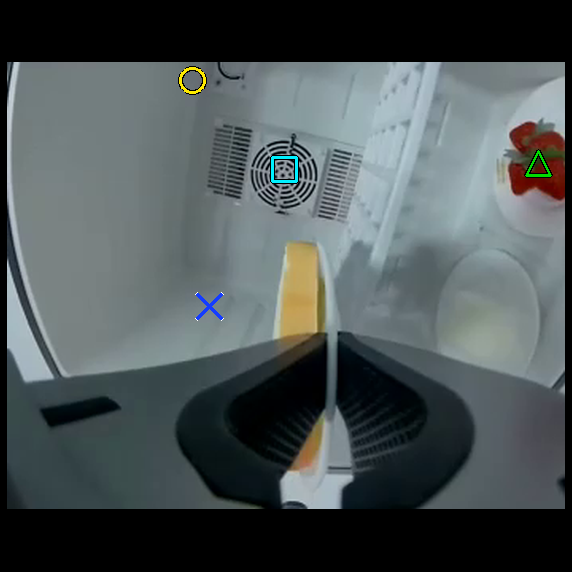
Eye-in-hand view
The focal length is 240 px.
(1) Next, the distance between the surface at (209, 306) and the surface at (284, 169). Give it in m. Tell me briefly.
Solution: It's about 0.197 meters.
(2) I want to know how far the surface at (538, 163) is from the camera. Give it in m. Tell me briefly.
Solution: Somewhere near 0.107 meters.
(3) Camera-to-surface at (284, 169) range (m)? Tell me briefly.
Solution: The surface at (284, 169) sits about 0.258 meters away.
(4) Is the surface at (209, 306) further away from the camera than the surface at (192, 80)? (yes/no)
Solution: Yes.
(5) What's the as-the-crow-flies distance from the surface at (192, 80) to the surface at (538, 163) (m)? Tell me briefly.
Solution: Around 0.359 meters.
